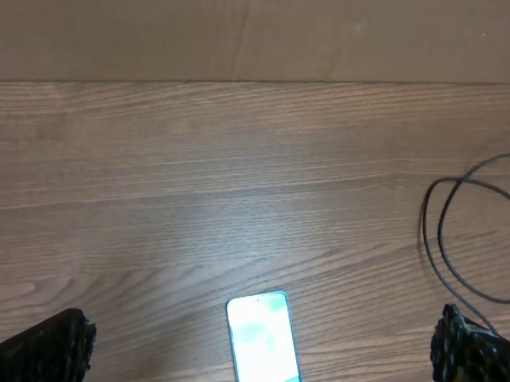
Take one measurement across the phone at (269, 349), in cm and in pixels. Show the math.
Actual size ≈ 7.4 cm
Opposite edges: (234, 355), (294, 345)
Size in the image = √((294 - 234)² + (355 - 345)²) = 61 px
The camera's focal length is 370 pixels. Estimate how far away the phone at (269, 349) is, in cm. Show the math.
Distance from the camera = focal length · actual size / size in the image = 370 · 7.4 / 61 = 44.9 cm
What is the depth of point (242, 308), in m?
0.441
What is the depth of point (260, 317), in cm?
44.2
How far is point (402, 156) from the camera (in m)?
0.559
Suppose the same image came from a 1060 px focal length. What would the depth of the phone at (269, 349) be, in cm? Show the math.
Distance from the camera = focal length · actual size / size in the image = 1060 · 7.4 / 61 = 128.6 cm
